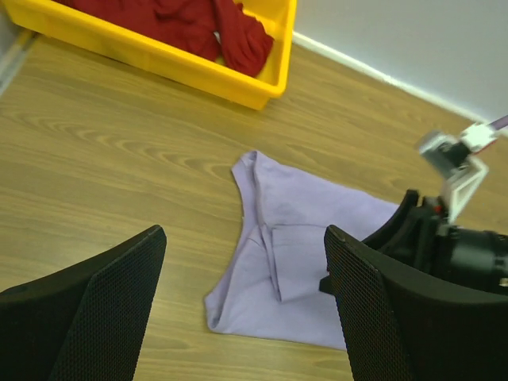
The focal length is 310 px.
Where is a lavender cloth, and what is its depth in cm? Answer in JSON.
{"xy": [267, 297], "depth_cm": 36.1}
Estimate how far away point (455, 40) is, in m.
0.568
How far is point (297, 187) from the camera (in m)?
0.435
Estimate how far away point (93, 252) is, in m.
0.324
